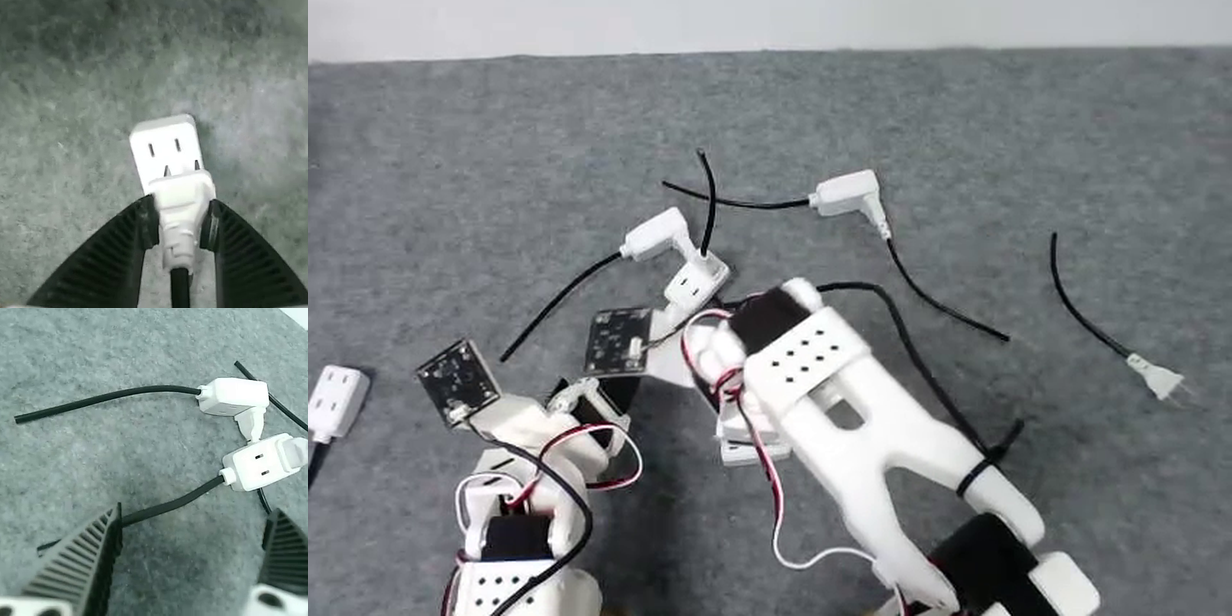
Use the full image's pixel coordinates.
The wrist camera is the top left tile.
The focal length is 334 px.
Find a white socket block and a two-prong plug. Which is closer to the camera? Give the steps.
White socket block: pixel (166, 145), depth ≈ 15.0 cm
Two-prong plug: pixel (176, 189), depth ≈ 12.7 cm
Compare the depths: 12.7 < 15.0
Answer: two-prong plug
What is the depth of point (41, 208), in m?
0.179
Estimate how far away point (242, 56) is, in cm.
15.6
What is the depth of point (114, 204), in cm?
18.1
